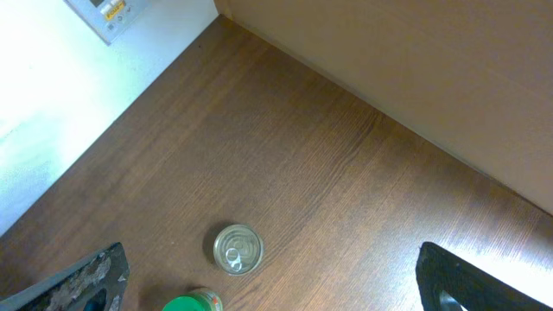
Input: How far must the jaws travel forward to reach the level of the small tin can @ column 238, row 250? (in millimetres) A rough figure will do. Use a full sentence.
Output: Projected onto the approach axis, the distance from the fingertips to the small tin can @ column 238, row 250 comes to 262 millimetres.
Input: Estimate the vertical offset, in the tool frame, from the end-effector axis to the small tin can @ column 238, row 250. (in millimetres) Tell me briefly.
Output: You'd move 244 millimetres down.
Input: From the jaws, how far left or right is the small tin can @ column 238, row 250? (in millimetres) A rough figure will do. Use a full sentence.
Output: The off-center distance of the small tin can @ column 238, row 250 from the gripper centerline is 56 millimetres to the left.
